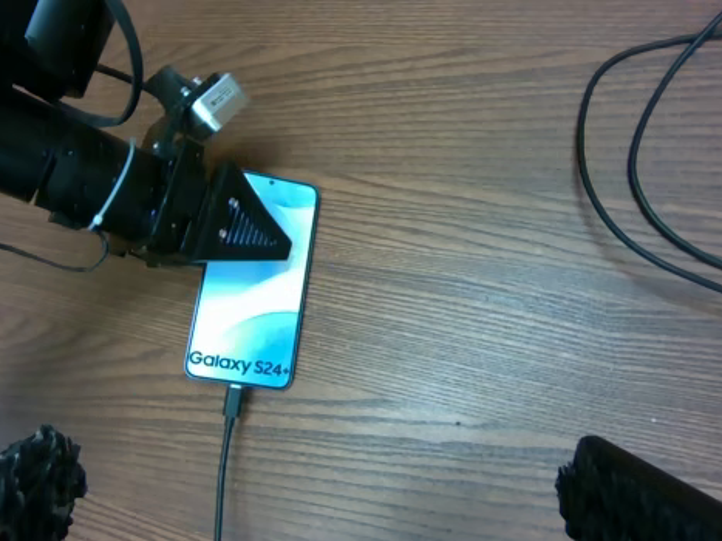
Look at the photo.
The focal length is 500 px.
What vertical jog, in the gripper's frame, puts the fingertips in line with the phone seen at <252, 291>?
9.2 cm down

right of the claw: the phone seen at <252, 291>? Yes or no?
no

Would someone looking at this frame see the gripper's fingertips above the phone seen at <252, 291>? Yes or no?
no

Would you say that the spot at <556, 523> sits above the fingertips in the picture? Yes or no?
no

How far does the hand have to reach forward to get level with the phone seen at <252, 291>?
25.9 cm

